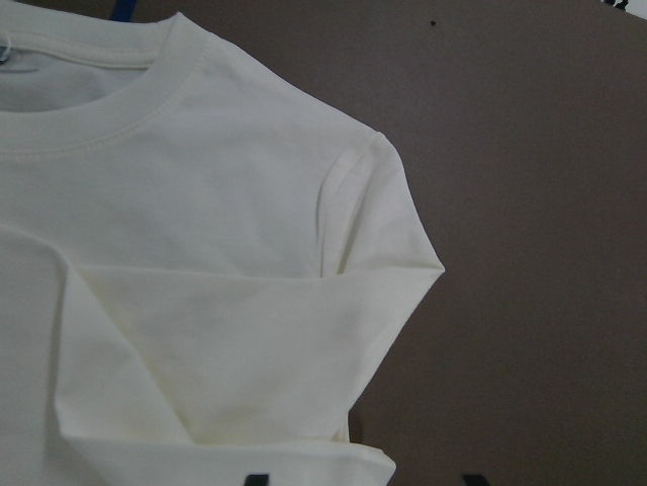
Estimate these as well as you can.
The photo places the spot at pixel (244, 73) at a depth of 27.5 cm.
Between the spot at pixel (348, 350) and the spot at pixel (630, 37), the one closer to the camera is the spot at pixel (348, 350).
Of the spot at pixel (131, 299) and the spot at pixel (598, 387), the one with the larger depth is the spot at pixel (598, 387).
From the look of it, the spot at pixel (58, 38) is 25.1 cm from the camera.
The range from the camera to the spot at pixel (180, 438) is 21.7 cm.
